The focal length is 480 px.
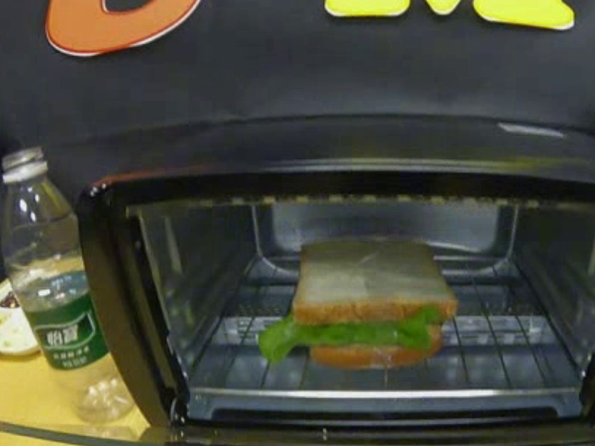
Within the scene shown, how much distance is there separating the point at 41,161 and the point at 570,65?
589mm

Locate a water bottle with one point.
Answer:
(51, 281)

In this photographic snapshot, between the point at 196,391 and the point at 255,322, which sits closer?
the point at 196,391

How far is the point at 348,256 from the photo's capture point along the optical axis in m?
0.328

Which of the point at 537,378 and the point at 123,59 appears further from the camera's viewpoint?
the point at 123,59

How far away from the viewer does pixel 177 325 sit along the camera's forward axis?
0.259m

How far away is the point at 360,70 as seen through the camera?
0.571 metres

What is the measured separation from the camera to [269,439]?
0.793 feet

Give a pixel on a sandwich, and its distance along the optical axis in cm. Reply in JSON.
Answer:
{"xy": [369, 303], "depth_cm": 25.9}

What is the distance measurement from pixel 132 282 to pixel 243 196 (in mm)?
77

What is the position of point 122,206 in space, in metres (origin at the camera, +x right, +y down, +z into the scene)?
(-0.082, -0.012, 0.208)

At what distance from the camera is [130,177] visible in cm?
20.7

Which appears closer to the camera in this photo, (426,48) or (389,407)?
(389,407)

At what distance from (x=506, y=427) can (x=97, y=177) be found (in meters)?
0.648

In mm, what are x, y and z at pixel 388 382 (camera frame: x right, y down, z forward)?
(50, 101, 245)

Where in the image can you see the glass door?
[73,433]

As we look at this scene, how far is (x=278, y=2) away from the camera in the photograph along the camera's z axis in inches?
22.26

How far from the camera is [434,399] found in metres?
0.232

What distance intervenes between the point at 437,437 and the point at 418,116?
0.458 m

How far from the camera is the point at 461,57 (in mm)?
542
